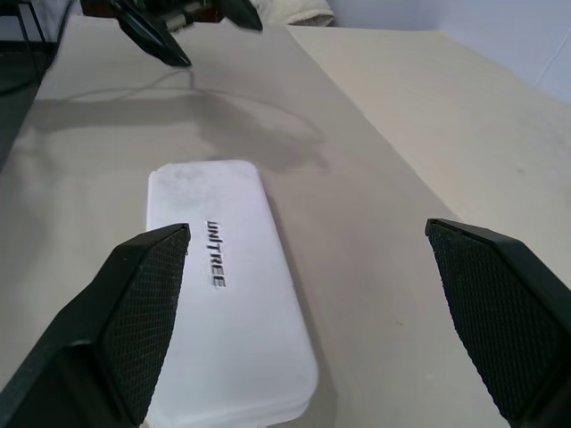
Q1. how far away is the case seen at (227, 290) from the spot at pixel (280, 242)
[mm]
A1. About 69 mm, straight-line.

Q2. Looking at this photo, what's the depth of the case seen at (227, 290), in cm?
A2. Somewhere near 21 cm.

